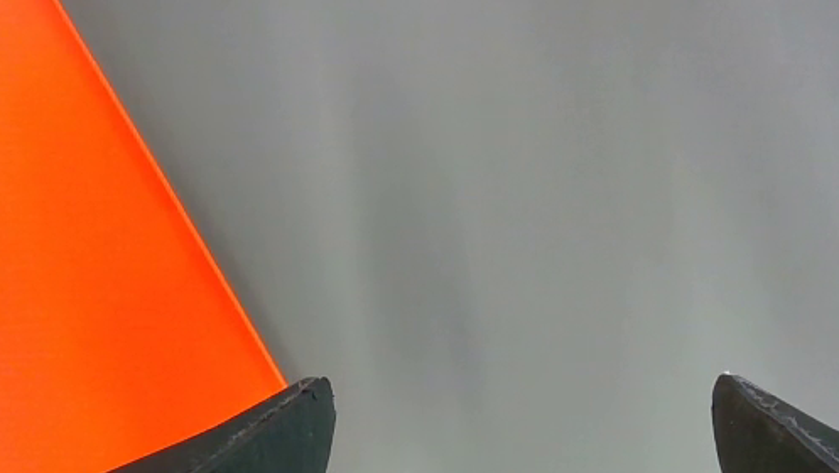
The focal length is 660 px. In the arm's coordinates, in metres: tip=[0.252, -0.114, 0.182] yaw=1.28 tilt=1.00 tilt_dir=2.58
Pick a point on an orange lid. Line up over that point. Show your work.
Orange lid: at (70, 239)
Going straight down, the gripper lands at: (387, 374)
Gap right in the picture: about -0.127 m
Gap up in the picture: about 0.055 m
Picture right, in the arm's axes = (cos(yaw), sin(yaw)) = (cos(1.28), sin(1.28)) = (0.287, 0.958)
Picture up, in the arm's axes = (-sin(yaw), cos(yaw)) = (-0.958, 0.287)
Move = gap right * picture right + gap up * picture up = -0.127 * (0.287, 0.958) + 0.055 * (-0.958, 0.287) = (-0.089, -0.106) m
New position = tip + move = (0.252, -0.114) + (-0.089, -0.106) = (0.163, -0.220) m
Length of the move = sqrt((-0.089)^2 + (-0.106)^2) = 0.138 m
Lined up already (within 0.02 m)? 0.138 >= 0.02, so no
